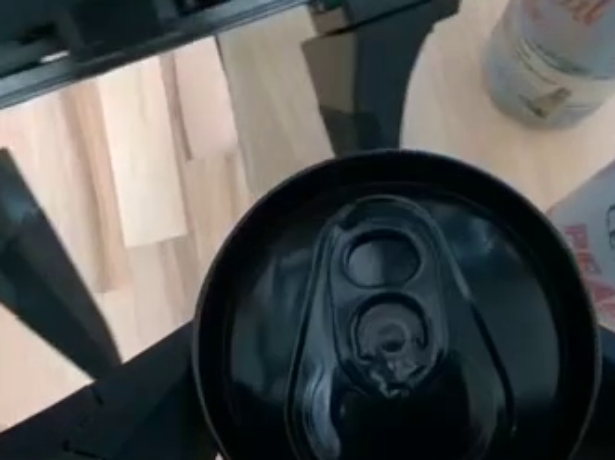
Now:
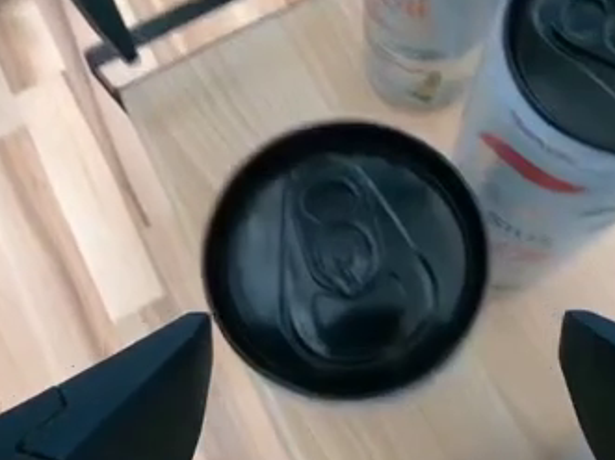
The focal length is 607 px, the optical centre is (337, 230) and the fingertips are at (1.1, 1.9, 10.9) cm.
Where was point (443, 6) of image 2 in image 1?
out of view
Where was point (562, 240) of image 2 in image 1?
out of view
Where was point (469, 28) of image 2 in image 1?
out of view
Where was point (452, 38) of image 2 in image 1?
[609, 56]
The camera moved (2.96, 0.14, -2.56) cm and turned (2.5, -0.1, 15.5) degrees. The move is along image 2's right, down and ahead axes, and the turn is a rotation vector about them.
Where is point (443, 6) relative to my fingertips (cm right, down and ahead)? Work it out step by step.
Same point in image 1: out of view, so can't triangulate
Estimated depth ≈ 21.2 cm
Right of the camera = (x − centre x) × depth ÷ focal length = (443 − 337) × 21.2 ÷ 607 = 3.7 cm
Down from the camera = (y − centre y) × depth ÷ focal length = (6 − 230) × 21.2 ÷ 607 = -7.8 cm
Offset = (right, down, depth) − fingertips = (3.7, -7.8, 21.2) − (1.1, 1.9, 10.9) = (2.6, -9.7, 10.3) cm
Between the fingers? no
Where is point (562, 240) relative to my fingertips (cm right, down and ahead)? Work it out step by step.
Same point in image 1: out of view, so can't triangulate
Estimated depth ≈ 16.7 cm
Right of the camera = (x − centre x) × depth ÷ focal length = (562 − 337) × 16.7 ÷ 607 = 6.2 cm
Down from the camera = (y − centre y) × depth ÷ focal length = (240 − 230) × 16.7 ÷ 607 = 0.3 cm
Offset = (right, down, depth) − fingertips = (6.2, 0.3, 16.7) − (1.1, 1.9, 10.9) = (5.1, -1.6, 5.8) cm
Between the fingers? no
